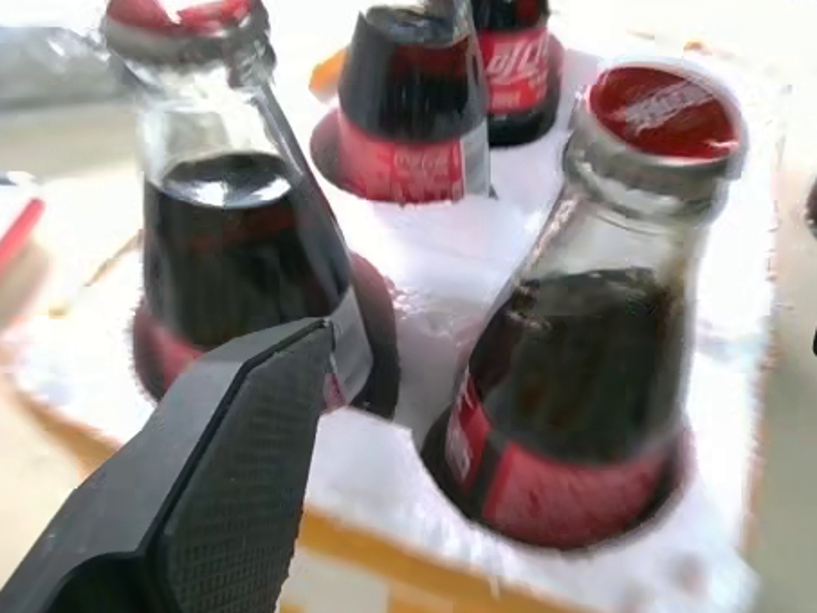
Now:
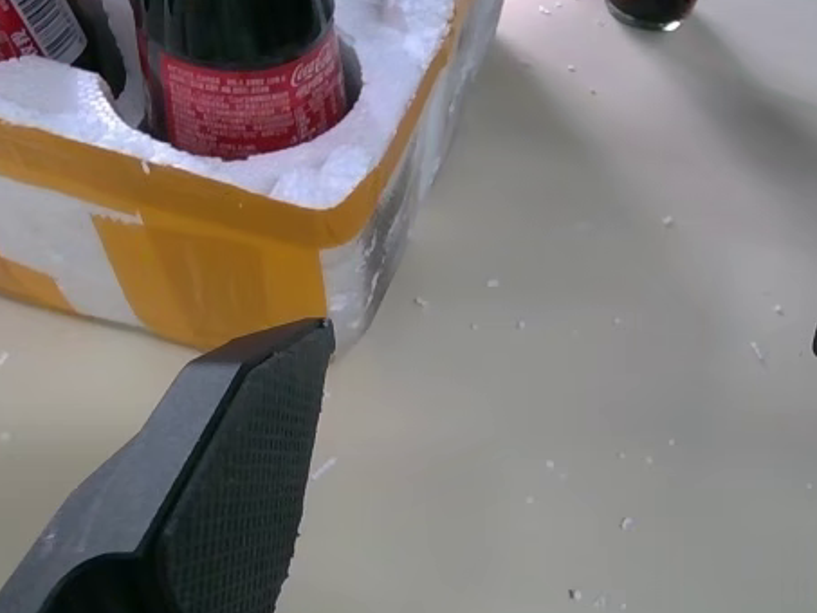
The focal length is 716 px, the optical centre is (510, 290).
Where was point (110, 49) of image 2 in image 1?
[390, 368]
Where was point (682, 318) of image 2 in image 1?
out of view
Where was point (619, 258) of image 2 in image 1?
out of view
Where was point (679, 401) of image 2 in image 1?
out of view
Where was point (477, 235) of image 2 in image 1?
hidden
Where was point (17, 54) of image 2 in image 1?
[322, 401]
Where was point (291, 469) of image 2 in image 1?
on the gripper
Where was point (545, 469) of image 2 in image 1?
out of view
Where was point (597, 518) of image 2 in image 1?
out of view
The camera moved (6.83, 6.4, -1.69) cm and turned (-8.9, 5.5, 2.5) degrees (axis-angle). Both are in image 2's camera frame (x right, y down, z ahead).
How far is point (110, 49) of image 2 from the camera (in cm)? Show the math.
Match in image 1: (390, 368)
Lens distortion: small
With the camera's turn undone = (390, 368) rotated by (8.9, -5.5, -2.5) degrees = (320, 264)
Shift in y = 264 - 49 = 215 px
Pixels from centre = 264 - 290 = -26 px
Depth = (focal length · move down - pixels from centre · move ahead) / shift = (716 · 6.4 - (-26) · (-1.69)) / 215 = (4582.4 - 43.94) / 215 = 4538.46 / 215 = 21.1 cm
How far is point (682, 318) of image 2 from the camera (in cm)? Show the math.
Match in image 1: out of view, so can't triangulate
Depth by eye ≈ 28.2 cm
